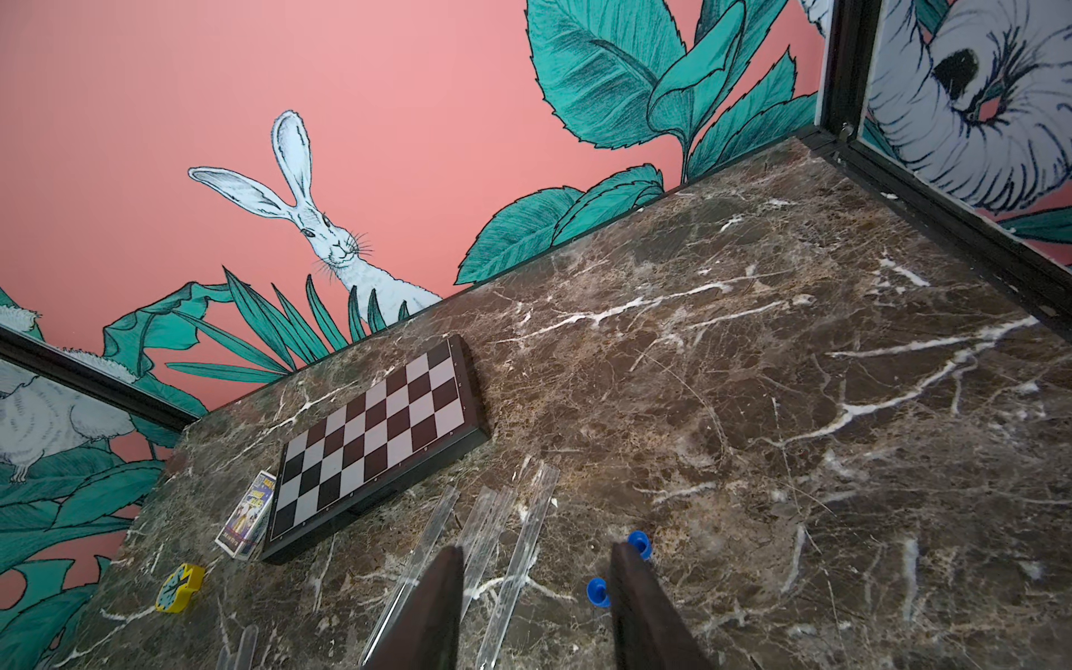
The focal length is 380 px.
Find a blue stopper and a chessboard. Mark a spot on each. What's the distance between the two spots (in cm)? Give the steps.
Blue stopper: at (593, 596), depth: about 26.3 cm
Chessboard: at (411, 424), depth: about 42.2 cm
Offset across the image: about 19.6 cm
Depth offset = 42.2 - 26.3 = 15.9 cm
Straight-line distance = sqrt(offset across the image^2 + depth offset^2) = sqrt(19.6^2 + 15.9^2) = 25.2 cm
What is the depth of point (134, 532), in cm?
59.8
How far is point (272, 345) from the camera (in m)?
0.663
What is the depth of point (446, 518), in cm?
36.7
